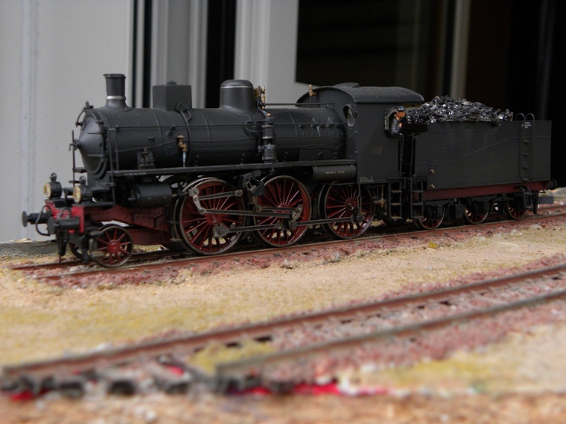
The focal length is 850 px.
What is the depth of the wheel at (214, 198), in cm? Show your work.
Edges: (210, 177), (210, 255)
True size ≈ 2.2 cm
Apparent size = 255 - 177 = 78 px
Depth = focal length * true size / apparent size = 850 * 2.2 / 78 = 24.0 cm
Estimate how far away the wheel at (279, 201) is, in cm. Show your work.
Edges: (282, 175), (282, 247)
True size ≈ 2.1 cm
Apparent size = 247 - 175 = 72 px
Depth = focal length * true size / apparent size = 850 * 2.1 / 72 = 24.8 cm
